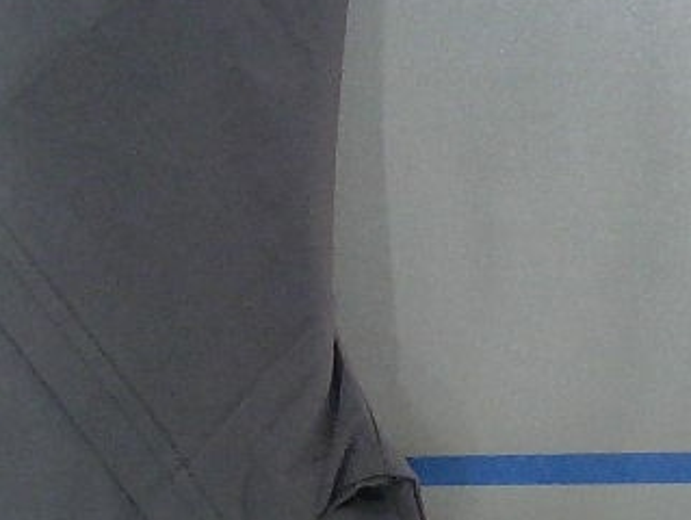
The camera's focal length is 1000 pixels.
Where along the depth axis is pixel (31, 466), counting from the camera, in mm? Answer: 337
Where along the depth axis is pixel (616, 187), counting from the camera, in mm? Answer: 315
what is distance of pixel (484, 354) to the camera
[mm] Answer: 318
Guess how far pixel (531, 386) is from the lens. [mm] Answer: 315
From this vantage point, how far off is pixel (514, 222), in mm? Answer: 320
